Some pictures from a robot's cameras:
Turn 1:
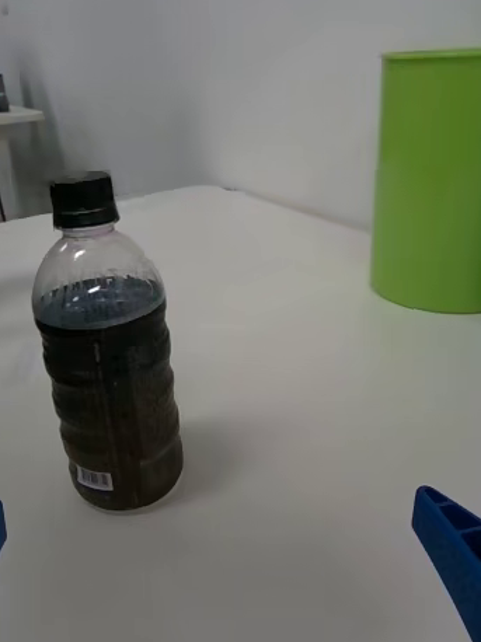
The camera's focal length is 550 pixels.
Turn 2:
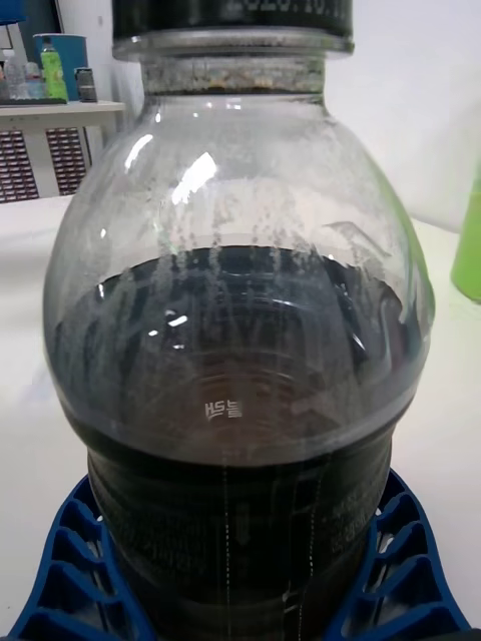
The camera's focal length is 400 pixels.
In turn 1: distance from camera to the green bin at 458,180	47.0 cm
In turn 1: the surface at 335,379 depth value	43.2 cm
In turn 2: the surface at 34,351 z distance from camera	29.4 cm
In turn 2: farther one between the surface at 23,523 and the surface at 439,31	the surface at 439,31
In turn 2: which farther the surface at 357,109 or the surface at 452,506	the surface at 357,109
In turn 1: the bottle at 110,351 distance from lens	26.5 cm
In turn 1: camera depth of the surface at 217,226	82.5 cm
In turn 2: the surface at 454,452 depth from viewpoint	20.7 cm
